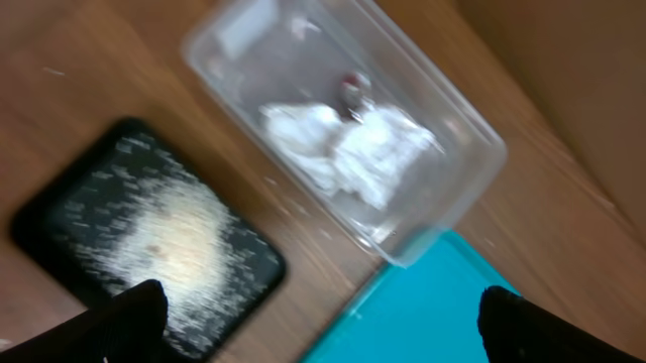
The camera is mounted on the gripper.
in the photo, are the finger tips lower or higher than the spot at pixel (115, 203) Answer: Lower
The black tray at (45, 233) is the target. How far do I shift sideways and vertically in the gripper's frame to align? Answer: Left by 328 mm; down by 150 mm
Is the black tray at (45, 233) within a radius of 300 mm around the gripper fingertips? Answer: No
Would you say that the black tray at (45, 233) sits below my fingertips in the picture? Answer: No
